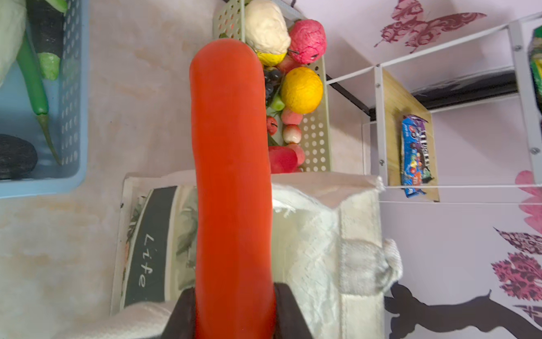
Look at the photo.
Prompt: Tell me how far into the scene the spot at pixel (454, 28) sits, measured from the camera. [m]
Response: Around 0.610 m.

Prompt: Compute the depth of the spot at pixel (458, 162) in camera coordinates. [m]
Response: It's roughly 0.768 m from the lens.

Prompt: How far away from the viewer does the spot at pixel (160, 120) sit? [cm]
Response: Estimated at 35.0 cm.

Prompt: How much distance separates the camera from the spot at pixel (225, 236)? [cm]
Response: Estimated at 8.1 cm.

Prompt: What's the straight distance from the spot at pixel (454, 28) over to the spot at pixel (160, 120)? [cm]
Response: About 62.2 cm.

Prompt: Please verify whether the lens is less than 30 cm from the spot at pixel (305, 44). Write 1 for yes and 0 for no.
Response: 0

